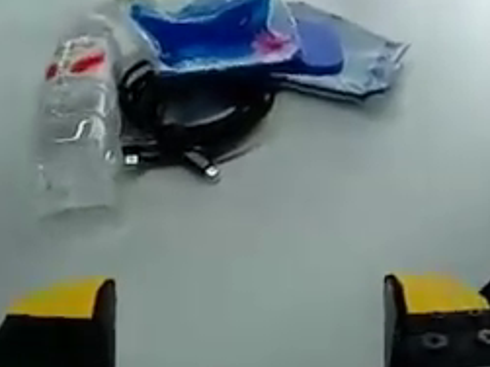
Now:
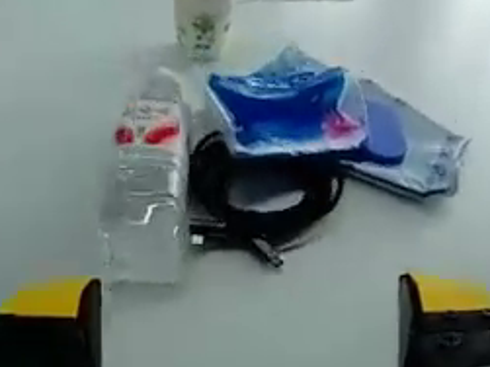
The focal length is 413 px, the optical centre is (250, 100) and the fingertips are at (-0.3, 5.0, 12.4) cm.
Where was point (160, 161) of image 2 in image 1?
[89, 89]
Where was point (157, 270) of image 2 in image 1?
[92, 193]
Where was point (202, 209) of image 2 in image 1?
[135, 133]
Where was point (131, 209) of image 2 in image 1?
[60, 134]
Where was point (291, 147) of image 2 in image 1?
[218, 64]
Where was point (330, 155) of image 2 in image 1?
[261, 68]
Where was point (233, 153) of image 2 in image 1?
[158, 73]
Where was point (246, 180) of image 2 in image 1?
[178, 102]
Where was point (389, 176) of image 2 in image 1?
[325, 83]
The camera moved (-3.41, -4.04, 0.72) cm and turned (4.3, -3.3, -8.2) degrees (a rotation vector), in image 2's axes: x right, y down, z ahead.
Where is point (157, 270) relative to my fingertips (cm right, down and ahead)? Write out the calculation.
Same point in image 1: (92, 193)
Lens distortion: too large to triangulate
Estimated depth ≈ 22.7 cm
Right of the camera ≈ -5.6 cm
Down from the camera ≈ 10.2 cm
Offset = (right, down, depth) - fingertips = (-5.6, 10.2, 22.7) - (-0.3, 5.0, 12.4) = (-5.3, 5.2, 10.3) cm
Between the fingers? no
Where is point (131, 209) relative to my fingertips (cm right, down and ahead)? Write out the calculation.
Same point in image 1: (60, 134)
Lens distortion: too large to triangulate
Estimated depth ≈ 22.2 cm
Right of the camera ≈ -6.7 cm
Down from the camera ≈ 6.2 cm
Offset = (right, down, depth) - fingertips = (-6.7, 6.2, 22.2) - (-0.3, 5.0, 12.4) = (-6.4, 1.2, 9.8) cm
Between the fingers? no
